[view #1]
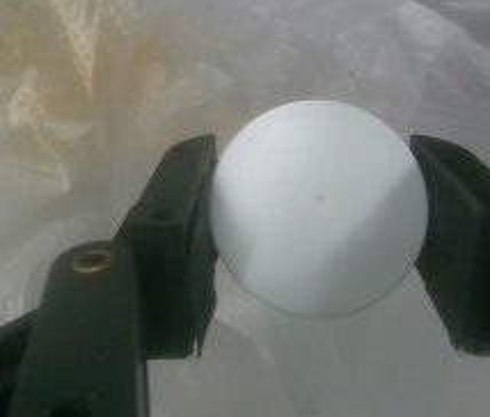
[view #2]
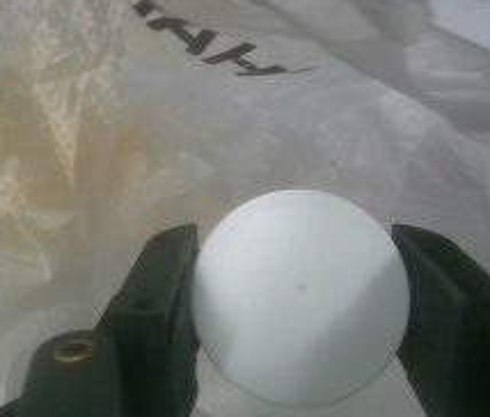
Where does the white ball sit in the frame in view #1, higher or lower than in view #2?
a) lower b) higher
b) higher
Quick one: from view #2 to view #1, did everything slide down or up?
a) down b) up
b) up
